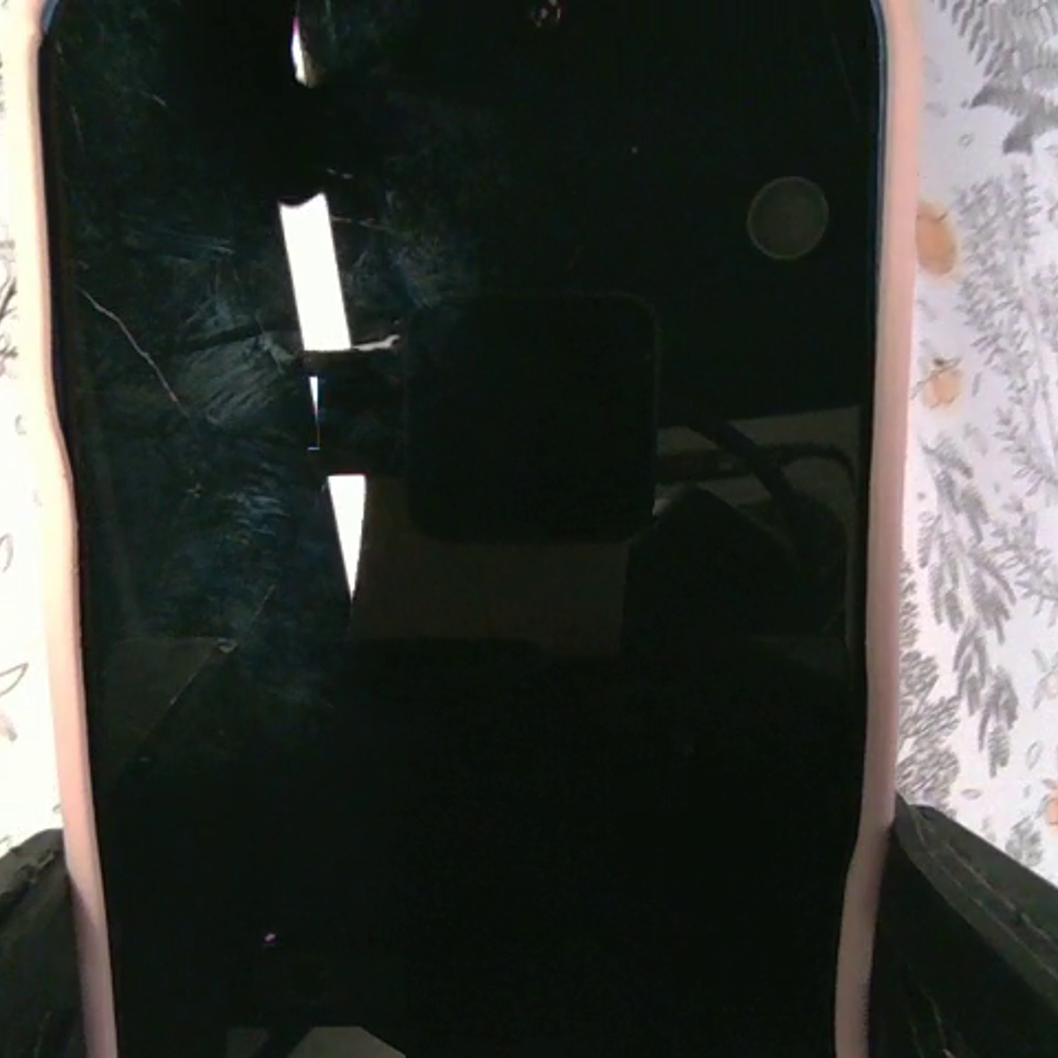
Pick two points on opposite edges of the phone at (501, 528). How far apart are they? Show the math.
Physical size ≈ 7.3 cm
Opposite edges: (47, 528), (895, 528)
Size in the image = 895 − 47 = 848 px
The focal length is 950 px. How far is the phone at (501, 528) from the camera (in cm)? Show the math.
Distance = focal length × physical size ÷ size in the image = 950 × 7.3 ÷ 848 = 8.2 cm
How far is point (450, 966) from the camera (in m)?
0.083
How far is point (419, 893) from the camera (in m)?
0.083
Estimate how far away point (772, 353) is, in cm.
8.2
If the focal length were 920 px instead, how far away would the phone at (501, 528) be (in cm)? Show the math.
Distance = focal length × physical size ÷ size in the image = 920 × 7.3 ÷ 848 = 7.9 cm
